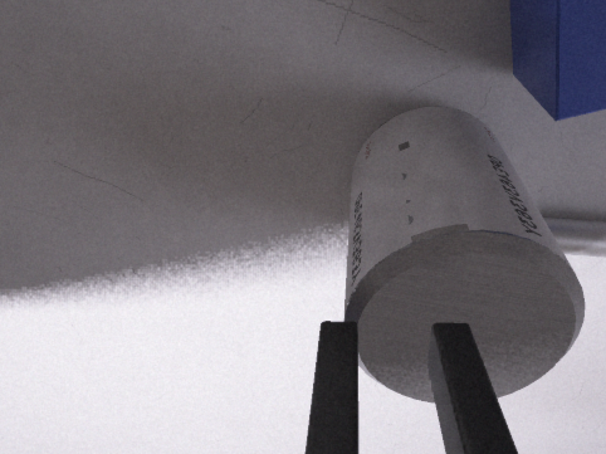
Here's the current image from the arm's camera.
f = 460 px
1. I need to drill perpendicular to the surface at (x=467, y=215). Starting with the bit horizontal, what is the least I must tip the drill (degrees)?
About 0°.
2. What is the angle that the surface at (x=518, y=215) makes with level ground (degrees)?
About 90°.
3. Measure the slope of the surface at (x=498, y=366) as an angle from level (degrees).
About 0°.
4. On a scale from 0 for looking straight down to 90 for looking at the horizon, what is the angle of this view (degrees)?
About 33°.
